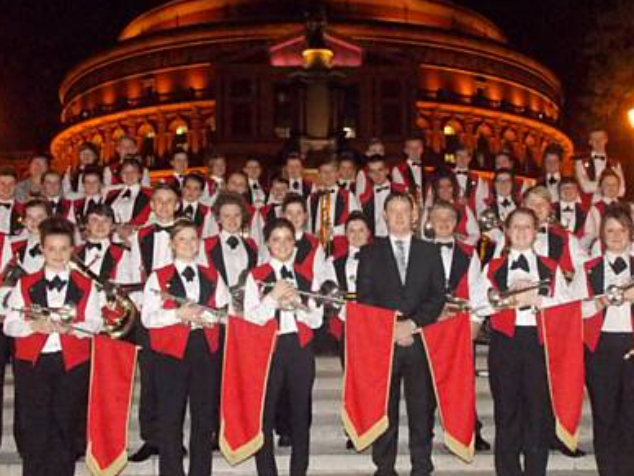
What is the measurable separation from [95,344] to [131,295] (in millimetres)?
1815

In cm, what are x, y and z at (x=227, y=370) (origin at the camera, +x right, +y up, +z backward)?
(-80, -120, -697)

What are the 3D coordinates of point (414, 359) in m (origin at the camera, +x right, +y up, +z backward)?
(0.89, -1.10, -6.95)

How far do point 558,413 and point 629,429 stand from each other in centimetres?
62

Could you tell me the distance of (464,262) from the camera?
7501mm

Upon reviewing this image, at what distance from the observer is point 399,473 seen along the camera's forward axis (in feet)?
25.6

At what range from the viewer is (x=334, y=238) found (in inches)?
395

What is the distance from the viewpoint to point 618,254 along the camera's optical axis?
22.5ft

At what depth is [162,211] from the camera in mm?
8288

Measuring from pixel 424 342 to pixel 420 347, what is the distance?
5cm

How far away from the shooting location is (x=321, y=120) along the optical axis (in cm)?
2131

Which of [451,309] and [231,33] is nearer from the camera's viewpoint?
[451,309]

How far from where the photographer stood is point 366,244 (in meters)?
7.75

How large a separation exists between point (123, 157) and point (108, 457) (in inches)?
244

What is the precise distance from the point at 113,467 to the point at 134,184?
5382mm

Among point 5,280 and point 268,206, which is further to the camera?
point 268,206

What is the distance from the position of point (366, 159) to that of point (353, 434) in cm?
626

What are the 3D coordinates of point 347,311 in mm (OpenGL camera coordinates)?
(279, -674, -7008)

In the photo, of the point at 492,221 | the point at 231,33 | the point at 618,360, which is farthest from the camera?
the point at 231,33

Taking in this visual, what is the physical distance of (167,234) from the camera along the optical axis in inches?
336

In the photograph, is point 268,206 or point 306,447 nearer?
point 306,447

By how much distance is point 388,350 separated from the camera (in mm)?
6894

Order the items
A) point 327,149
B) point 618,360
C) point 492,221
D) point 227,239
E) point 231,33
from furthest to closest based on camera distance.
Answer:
point 231,33
point 327,149
point 492,221
point 227,239
point 618,360
